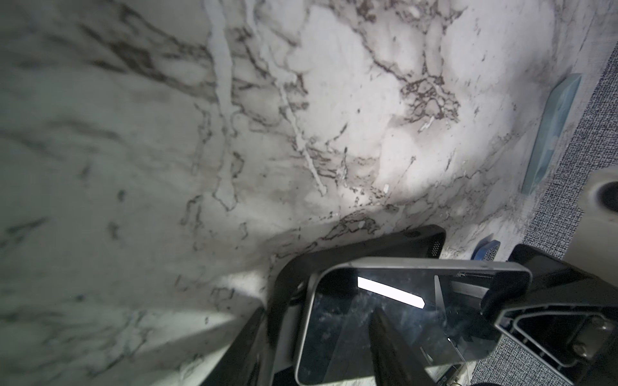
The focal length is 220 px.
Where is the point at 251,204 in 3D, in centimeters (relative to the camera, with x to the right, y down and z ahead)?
(-2.3, 0.2, 7.7)

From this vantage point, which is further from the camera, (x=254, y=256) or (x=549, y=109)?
(x=549, y=109)

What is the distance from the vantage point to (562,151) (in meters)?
0.451

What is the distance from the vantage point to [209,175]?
2.58 inches

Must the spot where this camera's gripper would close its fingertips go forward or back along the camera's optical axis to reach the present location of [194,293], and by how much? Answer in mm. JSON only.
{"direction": "back", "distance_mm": 20}

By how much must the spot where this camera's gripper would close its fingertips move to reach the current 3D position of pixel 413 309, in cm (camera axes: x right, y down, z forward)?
(5.2, 0.5, 2.1)

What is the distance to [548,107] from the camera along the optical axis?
0.859 feet

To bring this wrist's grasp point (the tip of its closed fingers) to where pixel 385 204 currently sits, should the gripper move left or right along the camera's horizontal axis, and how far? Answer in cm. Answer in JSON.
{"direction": "right", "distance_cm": 4.1}

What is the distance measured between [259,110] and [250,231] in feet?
0.131

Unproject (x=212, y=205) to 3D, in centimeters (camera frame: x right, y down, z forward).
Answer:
(-3.3, 0.2, 6.9)

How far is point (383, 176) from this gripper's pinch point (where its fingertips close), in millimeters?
75

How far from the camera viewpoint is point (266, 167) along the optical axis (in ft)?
0.248

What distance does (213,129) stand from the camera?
6.2 cm

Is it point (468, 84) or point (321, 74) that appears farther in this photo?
point (468, 84)

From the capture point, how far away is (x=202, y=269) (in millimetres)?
73

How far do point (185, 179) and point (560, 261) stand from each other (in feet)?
0.839

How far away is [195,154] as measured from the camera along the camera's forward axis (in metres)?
0.061

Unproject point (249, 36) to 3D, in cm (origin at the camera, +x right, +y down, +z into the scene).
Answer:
(-1.9, -4.2, 6.0)

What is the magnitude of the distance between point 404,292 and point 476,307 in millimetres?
73

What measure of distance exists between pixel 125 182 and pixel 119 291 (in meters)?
0.030

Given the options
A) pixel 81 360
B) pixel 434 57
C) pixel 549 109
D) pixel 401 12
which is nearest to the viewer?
pixel 81 360

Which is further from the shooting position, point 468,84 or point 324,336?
point 468,84

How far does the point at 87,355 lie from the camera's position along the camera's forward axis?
61mm

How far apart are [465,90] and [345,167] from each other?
106mm

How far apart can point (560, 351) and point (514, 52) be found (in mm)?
202

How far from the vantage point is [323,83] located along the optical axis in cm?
7.9

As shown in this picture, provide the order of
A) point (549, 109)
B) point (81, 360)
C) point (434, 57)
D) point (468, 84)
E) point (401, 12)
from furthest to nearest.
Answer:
1. point (549, 109)
2. point (468, 84)
3. point (434, 57)
4. point (401, 12)
5. point (81, 360)
